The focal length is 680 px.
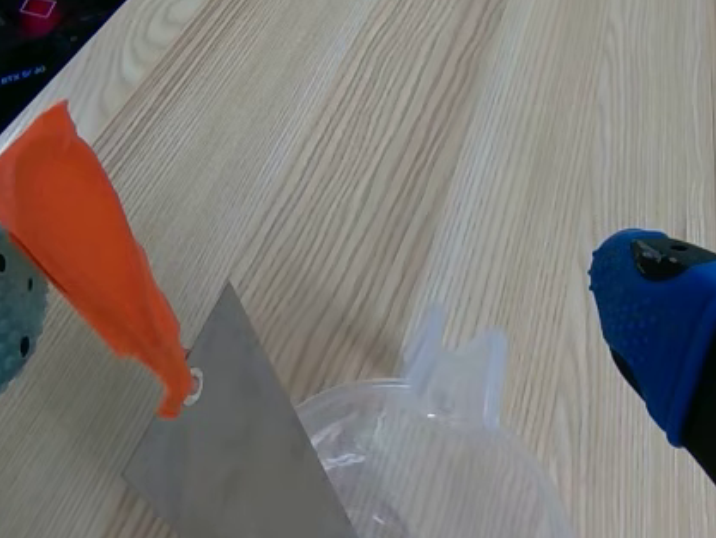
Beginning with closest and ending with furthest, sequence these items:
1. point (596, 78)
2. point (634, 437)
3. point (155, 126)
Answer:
point (634, 437)
point (155, 126)
point (596, 78)

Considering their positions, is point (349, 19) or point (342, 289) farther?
point (349, 19)

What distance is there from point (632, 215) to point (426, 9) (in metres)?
0.18

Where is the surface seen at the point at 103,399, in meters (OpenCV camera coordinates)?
(-0.095, 0.049, 0.257)

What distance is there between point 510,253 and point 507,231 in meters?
0.01

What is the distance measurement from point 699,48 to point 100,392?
0.47 meters

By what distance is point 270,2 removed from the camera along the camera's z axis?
0.40m

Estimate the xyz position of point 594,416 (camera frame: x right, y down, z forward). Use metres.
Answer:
(0.107, 0.067, 0.302)

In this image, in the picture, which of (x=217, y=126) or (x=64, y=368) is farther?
(x=217, y=126)

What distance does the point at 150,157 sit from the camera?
31.9cm

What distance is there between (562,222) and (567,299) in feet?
0.16

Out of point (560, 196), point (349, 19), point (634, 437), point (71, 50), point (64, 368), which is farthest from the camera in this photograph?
point (71, 50)

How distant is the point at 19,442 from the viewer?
0.798 feet

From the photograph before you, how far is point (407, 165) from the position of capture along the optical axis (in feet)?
1.16

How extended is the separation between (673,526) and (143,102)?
313mm

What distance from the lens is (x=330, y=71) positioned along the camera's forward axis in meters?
0.38

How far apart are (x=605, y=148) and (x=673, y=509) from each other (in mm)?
209

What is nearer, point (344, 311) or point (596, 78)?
point (344, 311)

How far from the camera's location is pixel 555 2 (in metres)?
0.47

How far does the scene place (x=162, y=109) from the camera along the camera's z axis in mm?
335

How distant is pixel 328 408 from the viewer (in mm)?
188

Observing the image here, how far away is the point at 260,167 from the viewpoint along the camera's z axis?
13.03 inches

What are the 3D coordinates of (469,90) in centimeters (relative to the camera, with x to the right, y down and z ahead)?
(6.7, -10.7, 39.6)
